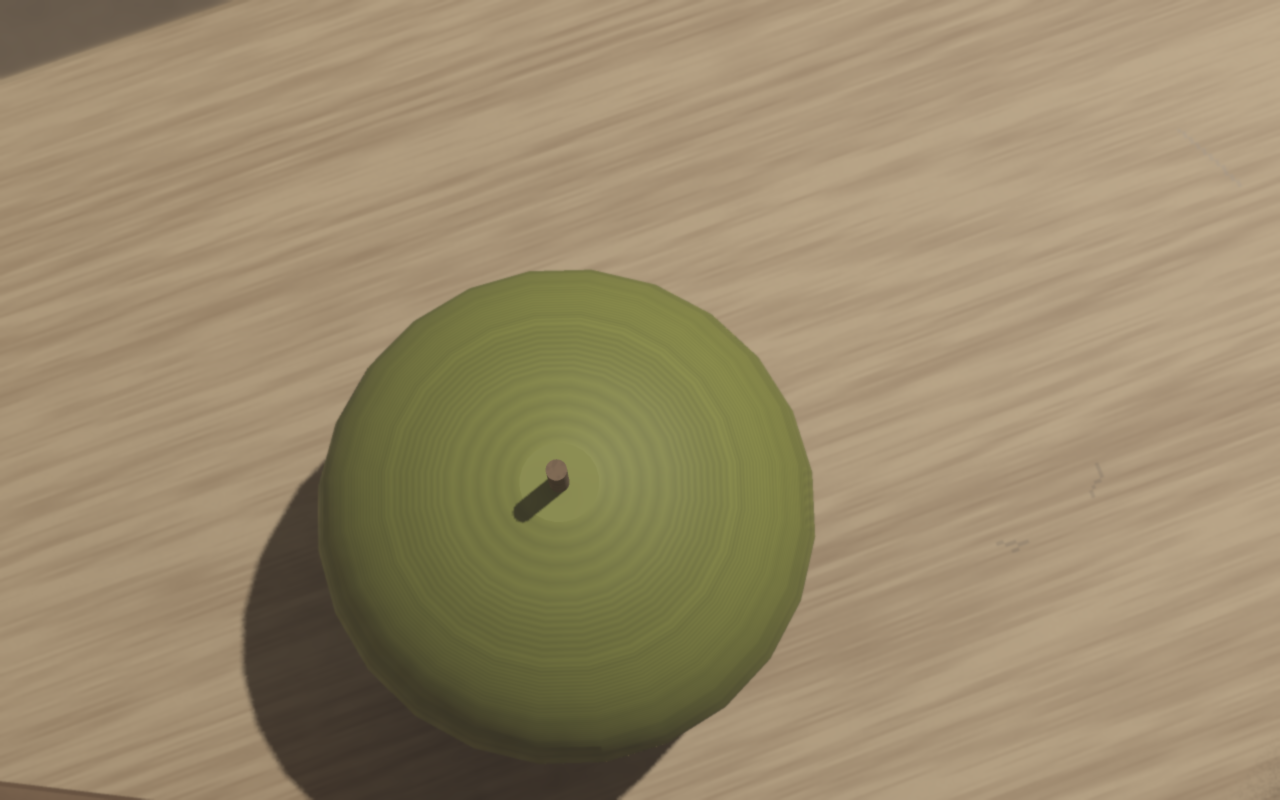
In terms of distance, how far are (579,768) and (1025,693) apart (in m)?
0.068

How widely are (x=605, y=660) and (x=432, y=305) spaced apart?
85 mm

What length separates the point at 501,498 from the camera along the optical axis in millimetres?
236

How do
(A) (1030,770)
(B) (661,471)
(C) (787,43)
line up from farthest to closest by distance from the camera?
(C) (787,43)
(A) (1030,770)
(B) (661,471)

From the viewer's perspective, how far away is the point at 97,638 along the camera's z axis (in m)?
0.293

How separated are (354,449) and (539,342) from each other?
0.028 m

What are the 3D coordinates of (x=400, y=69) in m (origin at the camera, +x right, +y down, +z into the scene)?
(-0.038, -0.053, 0.310)

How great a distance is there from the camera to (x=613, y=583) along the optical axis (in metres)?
0.235

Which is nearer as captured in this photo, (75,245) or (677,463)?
(677,463)

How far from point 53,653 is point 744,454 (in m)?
0.117

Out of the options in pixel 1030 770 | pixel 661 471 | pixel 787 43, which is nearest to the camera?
pixel 661 471

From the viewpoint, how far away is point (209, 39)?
31.1 centimetres

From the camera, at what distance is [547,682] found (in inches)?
9.40

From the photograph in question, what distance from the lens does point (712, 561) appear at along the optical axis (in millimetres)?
239

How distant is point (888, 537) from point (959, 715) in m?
0.029

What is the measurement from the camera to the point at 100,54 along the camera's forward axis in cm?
31.1

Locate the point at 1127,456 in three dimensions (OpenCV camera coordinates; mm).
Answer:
(75, 9, 299)

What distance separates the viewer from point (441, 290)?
30.4 centimetres

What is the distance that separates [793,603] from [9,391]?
0.423ft

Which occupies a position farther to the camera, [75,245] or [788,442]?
[75,245]

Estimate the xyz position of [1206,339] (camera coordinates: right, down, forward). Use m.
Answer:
(0.089, -0.009, 0.303)

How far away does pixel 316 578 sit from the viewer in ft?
0.969

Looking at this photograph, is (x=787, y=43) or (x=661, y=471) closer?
(x=661, y=471)
